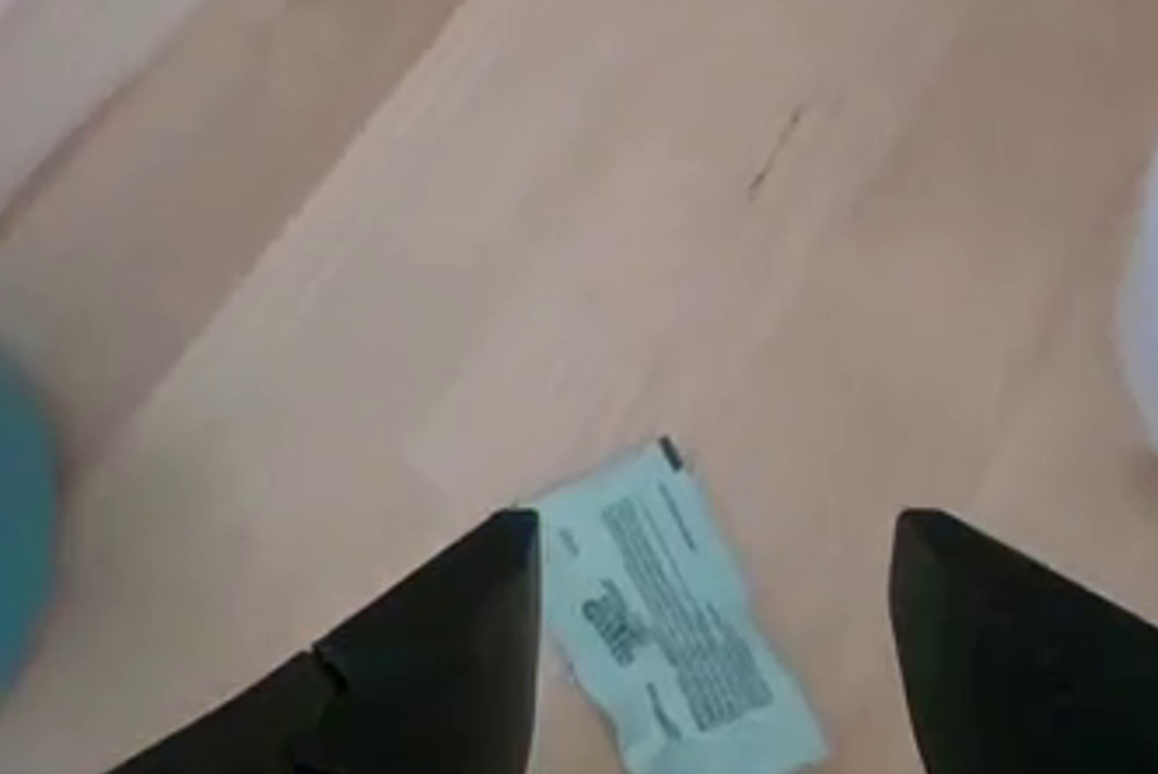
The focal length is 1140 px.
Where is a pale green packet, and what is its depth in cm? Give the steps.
Pixel: (648, 611)
Opposite edges: (579, 681), (748, 596)
Apparent size = √((748 - 579)² + (681 - 596)²) = 189 px
Physical size ≈ 3.4 cm
Distance from the camera = focal length × physical size / apparent size = 1140 × 3.4 / 189 = 20.5 cm
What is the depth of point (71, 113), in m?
0.24
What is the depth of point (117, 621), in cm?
20.4
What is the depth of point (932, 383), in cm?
22.0
